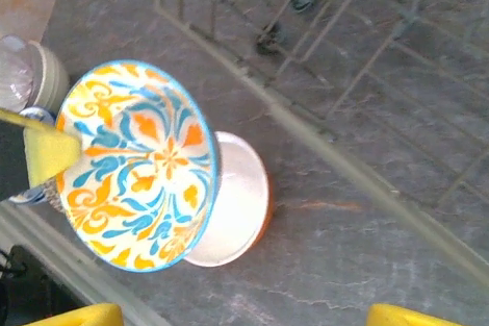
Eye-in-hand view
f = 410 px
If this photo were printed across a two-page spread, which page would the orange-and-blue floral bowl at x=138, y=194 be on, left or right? left
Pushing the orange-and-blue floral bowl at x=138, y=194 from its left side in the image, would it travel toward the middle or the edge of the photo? the middle
